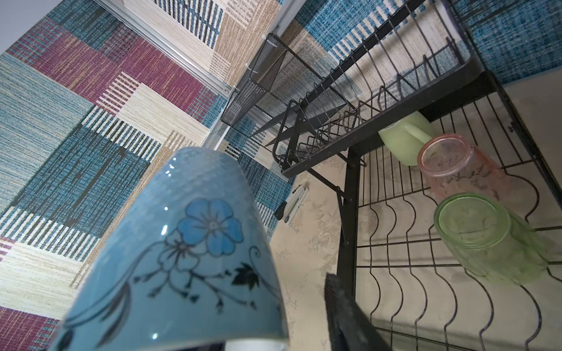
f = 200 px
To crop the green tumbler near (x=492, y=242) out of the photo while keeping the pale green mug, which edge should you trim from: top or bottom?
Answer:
bottom
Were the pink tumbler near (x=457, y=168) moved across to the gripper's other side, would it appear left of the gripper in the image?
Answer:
yes
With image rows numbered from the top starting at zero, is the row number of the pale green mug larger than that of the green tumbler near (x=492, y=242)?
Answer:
no
